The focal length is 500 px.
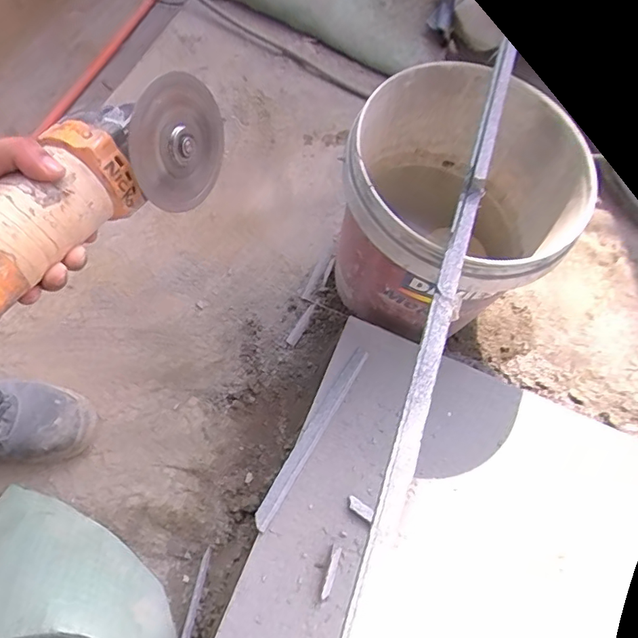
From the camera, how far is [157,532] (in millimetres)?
667

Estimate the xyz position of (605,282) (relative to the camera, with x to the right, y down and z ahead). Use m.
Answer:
(0.524, -0.067, 0.907)

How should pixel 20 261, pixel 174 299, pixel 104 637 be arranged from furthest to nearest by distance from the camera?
pixel 174 299 → pixel 104 637 → pixel 20 261

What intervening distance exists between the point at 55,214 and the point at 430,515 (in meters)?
0.525

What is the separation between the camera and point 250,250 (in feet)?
2.806

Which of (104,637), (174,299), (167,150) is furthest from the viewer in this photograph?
(174,299)

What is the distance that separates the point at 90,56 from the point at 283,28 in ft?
1.650

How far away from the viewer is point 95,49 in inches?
46.35

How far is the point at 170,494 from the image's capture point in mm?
690

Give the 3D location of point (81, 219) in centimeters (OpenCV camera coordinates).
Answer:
(-16.9, -7.1, 35.4)

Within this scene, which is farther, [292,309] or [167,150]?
[292,309]

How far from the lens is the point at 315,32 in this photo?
102.6cm

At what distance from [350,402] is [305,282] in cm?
26.4

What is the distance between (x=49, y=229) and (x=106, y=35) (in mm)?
1065

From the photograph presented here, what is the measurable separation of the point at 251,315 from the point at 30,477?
0.384 m

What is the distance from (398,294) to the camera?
654mm

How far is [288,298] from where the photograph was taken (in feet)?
2.716

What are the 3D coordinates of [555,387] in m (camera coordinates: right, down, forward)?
(0.375, 0.109, 0.785)

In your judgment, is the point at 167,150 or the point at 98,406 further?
the point at 98,406

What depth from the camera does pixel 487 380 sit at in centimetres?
70.2

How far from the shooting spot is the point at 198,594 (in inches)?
24.58

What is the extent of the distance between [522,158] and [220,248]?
49.1cm

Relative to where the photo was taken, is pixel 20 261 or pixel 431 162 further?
pixel 431 162
